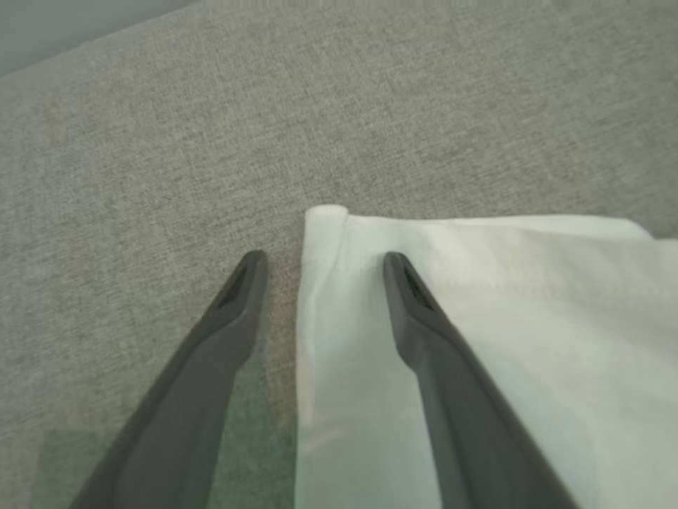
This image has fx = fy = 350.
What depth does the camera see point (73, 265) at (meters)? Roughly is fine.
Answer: Estimated at 0.10 meters.
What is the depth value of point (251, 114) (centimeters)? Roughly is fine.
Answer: Depth: 11 centimeters.
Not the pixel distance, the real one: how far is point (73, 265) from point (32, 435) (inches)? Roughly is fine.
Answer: The distance is about 2 inches.
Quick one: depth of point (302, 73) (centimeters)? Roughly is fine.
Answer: Looks like 11 centimeters.
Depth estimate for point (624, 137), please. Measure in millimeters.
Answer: Looks like 109 millimeters.
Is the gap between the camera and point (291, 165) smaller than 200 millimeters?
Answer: Yes.
